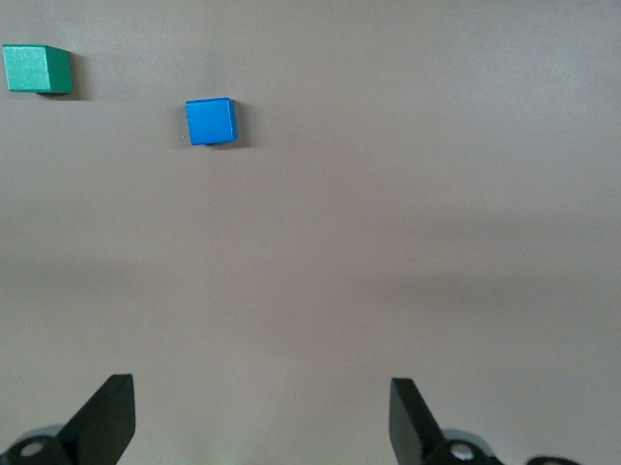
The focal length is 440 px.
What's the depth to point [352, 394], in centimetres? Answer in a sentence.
Measured from the camera, point [352, 394] is 64.8 cm away.

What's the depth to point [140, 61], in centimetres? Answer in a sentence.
Measured from the camera, point [140, 61] is 51.9 cm away.

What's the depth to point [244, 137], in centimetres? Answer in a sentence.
Measured from the camera, point [244, 137] is 54.7 cm away.

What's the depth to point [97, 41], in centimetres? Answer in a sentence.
Measured from the camera, point [97, 41] is 51.1 cm away.

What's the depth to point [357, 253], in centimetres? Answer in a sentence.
Measured from the camera, point [357, 253] is 59.0 cm away.

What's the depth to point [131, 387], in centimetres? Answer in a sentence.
Measured from the camera, point [131, 387] is 15.3 cm away.

